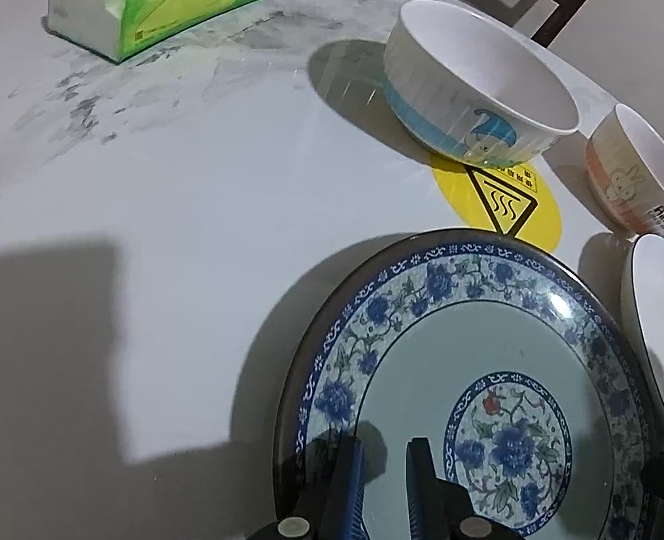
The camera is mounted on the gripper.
Operator: Between the point at (58, 339) and the point at (643, 448), which is nearer the lens?
Robot: the point at (58, 339)
Operator: What is the distance between the point at (58, 339) and the point at (454, 82), measured point to point?
Robot: approx. 7.4 inches
Operator: Along the viewing direction, how far away is the point at (306, 8)?
Robot: approx. 10.6 inches
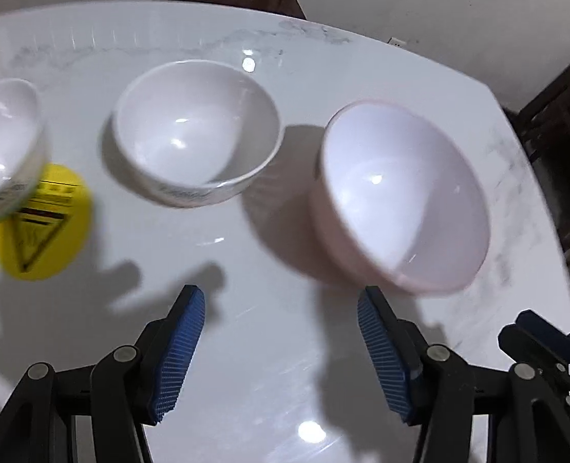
Operator: Between the point at (217, 322) and the point at (413, 190), which is nearer the lens?
Robot: the point at (217, 322)
Operator: What is the distance between the point at (399, 193) and the point at (25, 242), measured point to point?
Robot: approx. 12.8 inches
Operator: Along the viewing direction, how far away is the point at (399, 193)?
Robot: approx. 11.2 inches
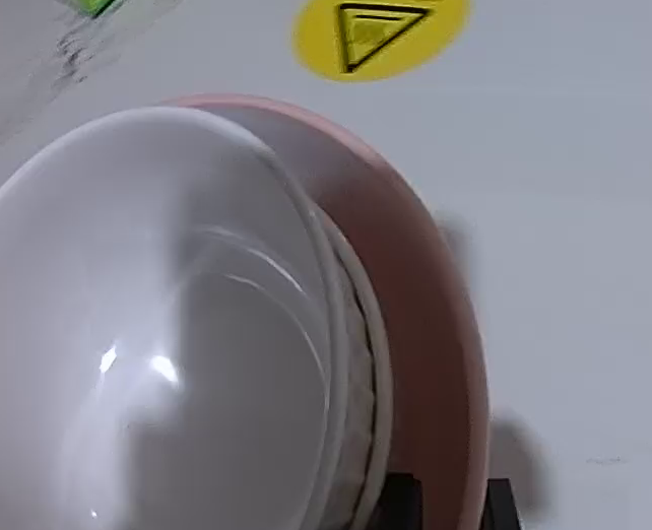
Operator: Between the point at (508, 528) and the point at (551, 460), which is nearer the lens?
Robot: the point at (508, 528)
Operator: What is the distance between the point at (508, 528) and the point at (594, 355), measured point to point?
Robot: approx. 5.7 inches
Operator: Along the viewing direction, how far away is the point at (220, 139)?
Robot: approx. 4.8 inches
